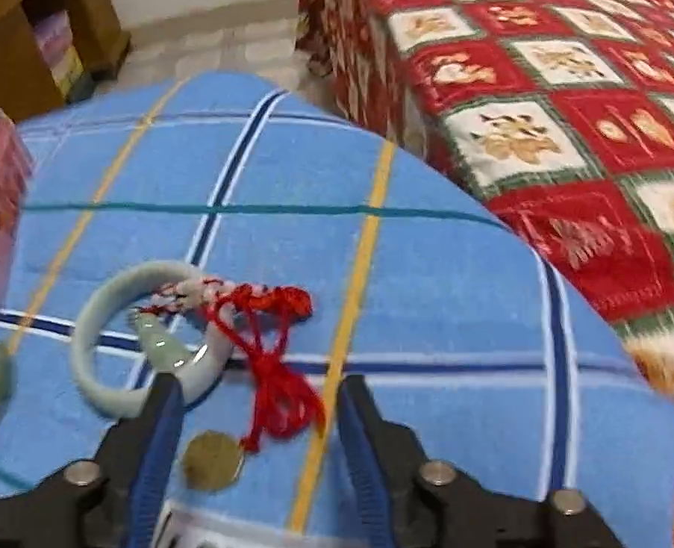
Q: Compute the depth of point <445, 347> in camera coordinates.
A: 15.8 centimeters
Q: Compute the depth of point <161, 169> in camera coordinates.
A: 24.6 centimeters
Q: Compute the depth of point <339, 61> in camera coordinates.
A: 93.9 centimeters
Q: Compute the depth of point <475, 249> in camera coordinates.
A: 18.6 centimeters
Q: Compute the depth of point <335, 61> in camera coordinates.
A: 99.6 centimeters
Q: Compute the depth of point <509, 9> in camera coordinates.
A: 39.6 centimeters
